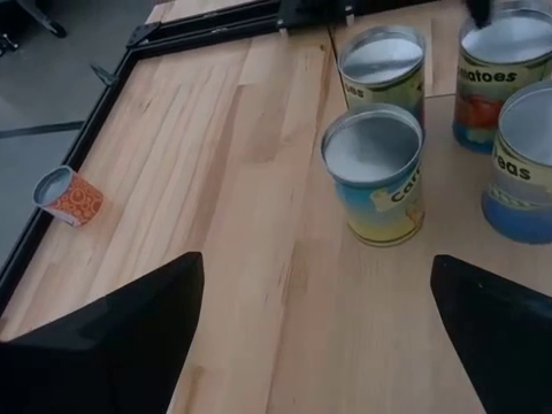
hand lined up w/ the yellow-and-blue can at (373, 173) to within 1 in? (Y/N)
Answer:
N.
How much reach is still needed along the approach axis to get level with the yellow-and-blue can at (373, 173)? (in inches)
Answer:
5.6
